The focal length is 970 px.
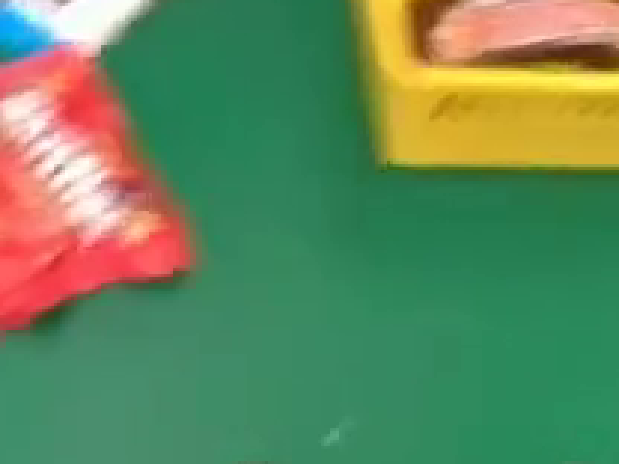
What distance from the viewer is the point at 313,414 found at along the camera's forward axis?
0.253m

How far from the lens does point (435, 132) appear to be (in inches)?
11.05

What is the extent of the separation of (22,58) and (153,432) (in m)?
0.121

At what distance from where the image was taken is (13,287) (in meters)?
0.245

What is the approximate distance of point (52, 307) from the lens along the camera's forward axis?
25.4cm

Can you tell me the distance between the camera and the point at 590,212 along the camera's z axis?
11.96 inches

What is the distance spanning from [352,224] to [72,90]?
89mm

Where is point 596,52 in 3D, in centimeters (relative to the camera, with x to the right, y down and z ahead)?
(8.7, -5.4, 30.3)

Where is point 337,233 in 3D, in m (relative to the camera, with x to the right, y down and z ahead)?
(0.008, 0.001, 0.283)

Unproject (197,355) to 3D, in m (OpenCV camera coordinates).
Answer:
(-0.030, 0.033, 0.256)

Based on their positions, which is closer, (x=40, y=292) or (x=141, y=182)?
(x=40, y=292)

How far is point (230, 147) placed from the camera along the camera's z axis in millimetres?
291

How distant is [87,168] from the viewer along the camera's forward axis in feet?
0.877

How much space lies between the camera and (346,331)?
10.53 inches

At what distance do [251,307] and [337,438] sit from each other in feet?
0.142

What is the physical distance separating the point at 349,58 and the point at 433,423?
12.3 centimetres

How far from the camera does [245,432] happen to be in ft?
0.810

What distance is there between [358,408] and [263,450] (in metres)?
0.029

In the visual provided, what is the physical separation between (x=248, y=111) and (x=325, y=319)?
0.071 metres
